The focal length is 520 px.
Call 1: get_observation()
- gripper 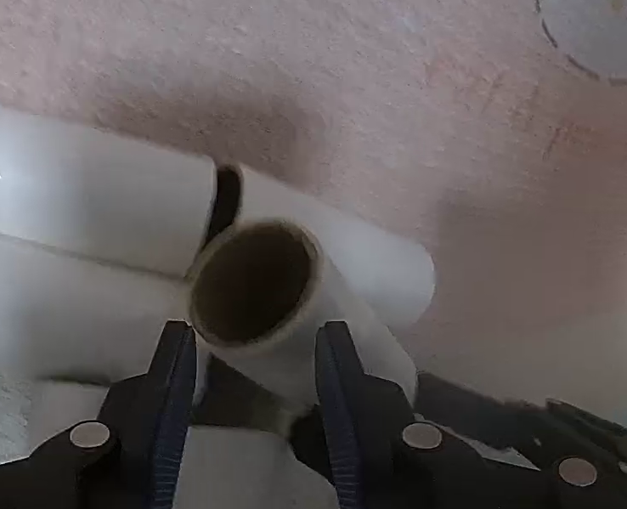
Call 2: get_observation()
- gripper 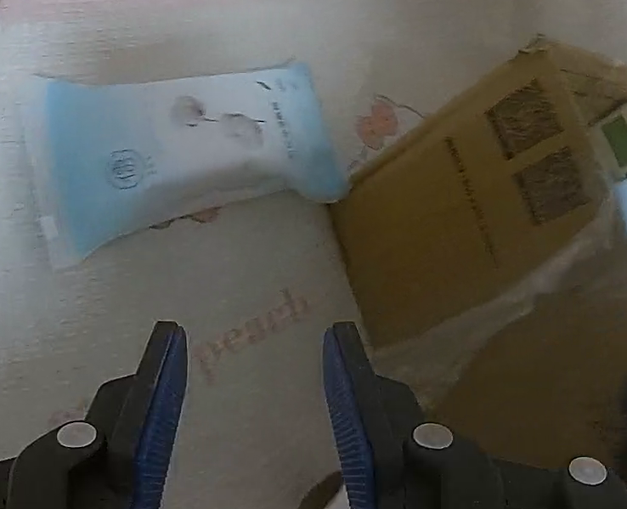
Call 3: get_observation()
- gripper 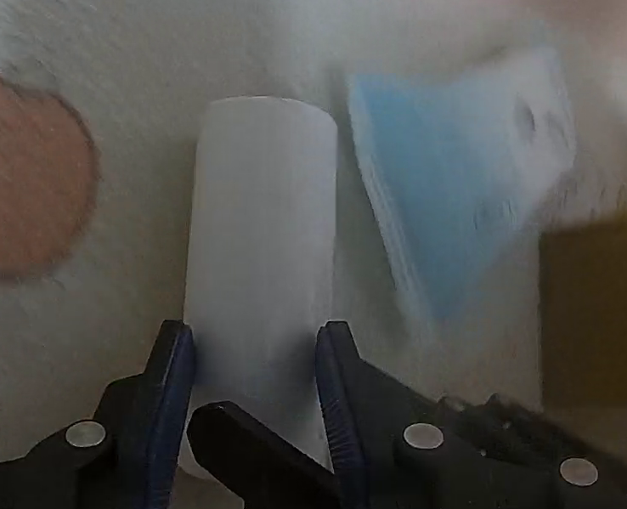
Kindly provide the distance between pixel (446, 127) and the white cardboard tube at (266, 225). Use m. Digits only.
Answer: 0.115
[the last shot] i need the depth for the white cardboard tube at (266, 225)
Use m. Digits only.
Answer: 0.121
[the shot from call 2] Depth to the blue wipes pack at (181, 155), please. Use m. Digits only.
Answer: 0.272
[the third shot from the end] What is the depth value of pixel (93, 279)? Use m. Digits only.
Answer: 0.141
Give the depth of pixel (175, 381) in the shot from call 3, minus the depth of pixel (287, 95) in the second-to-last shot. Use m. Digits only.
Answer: -0.209
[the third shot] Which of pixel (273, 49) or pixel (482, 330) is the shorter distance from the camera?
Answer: pixel (273, 49)
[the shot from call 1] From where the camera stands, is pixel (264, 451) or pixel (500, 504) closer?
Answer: pixel (500, 504)
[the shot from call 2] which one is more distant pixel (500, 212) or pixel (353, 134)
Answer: pixel (353, 134)
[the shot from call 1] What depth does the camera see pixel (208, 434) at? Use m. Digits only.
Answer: 0.147
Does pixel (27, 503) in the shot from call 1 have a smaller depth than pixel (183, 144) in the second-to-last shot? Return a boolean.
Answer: true
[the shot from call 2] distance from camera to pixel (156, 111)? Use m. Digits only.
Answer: 0.272
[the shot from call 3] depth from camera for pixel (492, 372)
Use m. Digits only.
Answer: 0.284
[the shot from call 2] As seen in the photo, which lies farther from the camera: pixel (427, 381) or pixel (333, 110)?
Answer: pixel (333, 110)
